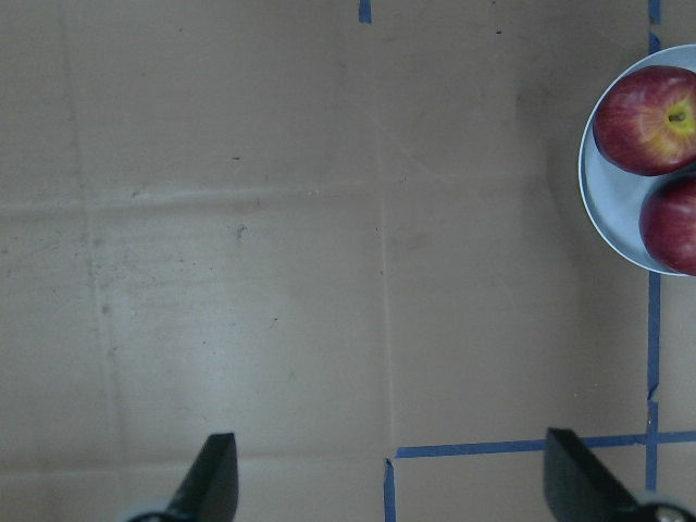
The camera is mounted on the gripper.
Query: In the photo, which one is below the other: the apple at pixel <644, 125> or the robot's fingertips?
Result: the robot's fingertips
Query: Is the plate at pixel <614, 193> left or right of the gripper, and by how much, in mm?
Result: right: 206 mm
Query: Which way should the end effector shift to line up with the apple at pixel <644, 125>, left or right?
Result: right
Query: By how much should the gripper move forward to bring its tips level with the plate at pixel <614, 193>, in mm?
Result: around 268 mm
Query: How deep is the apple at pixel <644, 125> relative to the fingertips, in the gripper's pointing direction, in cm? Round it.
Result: around 21 cm
